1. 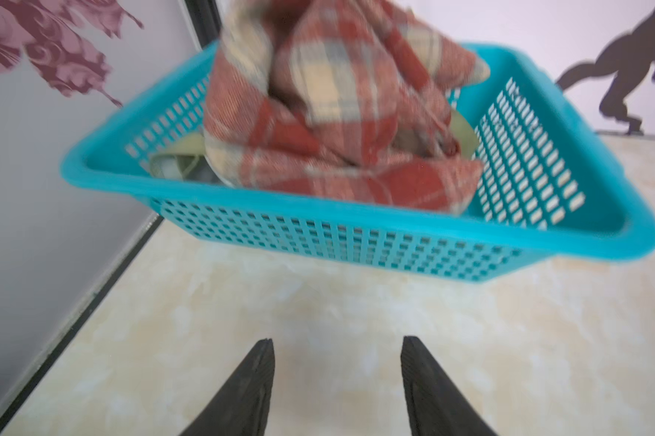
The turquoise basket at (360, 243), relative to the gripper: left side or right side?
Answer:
Right
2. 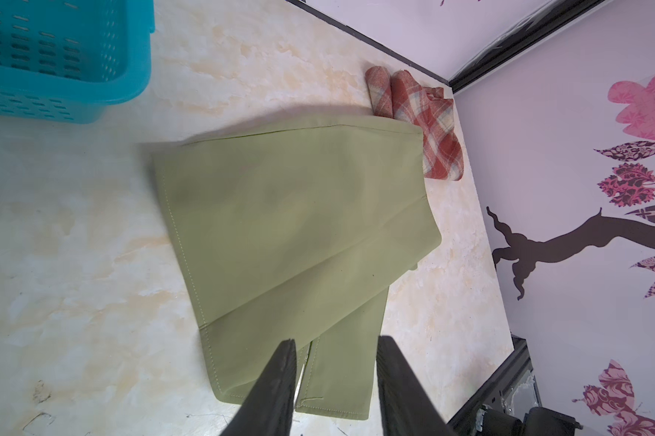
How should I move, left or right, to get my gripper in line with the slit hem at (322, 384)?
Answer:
Left
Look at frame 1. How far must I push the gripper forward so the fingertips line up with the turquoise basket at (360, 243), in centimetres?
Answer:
8.9 cm
